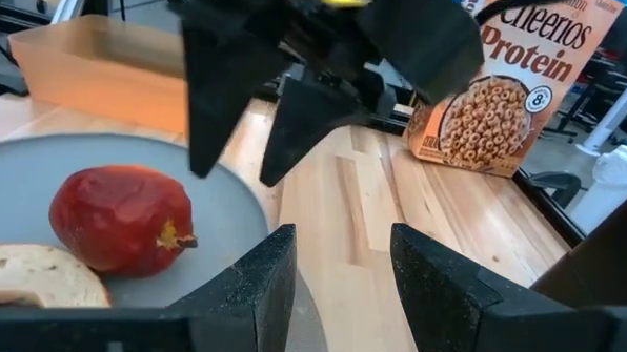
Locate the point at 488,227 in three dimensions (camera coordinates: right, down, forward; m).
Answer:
(0.224, 0.066, 0.435)

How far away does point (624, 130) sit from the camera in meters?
4.013

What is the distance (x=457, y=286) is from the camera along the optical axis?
0.227 feet

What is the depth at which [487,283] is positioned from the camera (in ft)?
0.218

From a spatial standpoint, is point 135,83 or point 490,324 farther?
point 135,83

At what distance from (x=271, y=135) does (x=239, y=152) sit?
0.201m

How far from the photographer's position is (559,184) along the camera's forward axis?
1.769ft

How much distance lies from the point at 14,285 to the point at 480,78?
0.532 metres

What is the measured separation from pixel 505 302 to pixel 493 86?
1.658ft

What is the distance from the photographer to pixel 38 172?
28.8cm

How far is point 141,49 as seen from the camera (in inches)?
20.93

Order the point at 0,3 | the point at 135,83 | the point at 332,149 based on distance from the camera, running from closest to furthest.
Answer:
the point at 135,83 < the point at 332,149 < the point at 0,3

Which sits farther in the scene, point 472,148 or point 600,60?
point 600,60

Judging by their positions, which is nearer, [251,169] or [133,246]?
[133,246]

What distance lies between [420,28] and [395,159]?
0.389 m

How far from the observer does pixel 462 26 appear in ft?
0.454

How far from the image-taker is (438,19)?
0.143 m

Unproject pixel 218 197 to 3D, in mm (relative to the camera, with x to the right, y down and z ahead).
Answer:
(-91, 20, 327)

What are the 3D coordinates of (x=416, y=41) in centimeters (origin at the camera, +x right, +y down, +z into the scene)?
(4.4, -5.8, 14.6)

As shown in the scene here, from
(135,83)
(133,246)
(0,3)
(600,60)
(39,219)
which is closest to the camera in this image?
(133,246)

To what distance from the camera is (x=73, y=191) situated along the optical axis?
0.692ft

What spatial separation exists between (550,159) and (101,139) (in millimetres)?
3889

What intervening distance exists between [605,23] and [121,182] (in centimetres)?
60.4
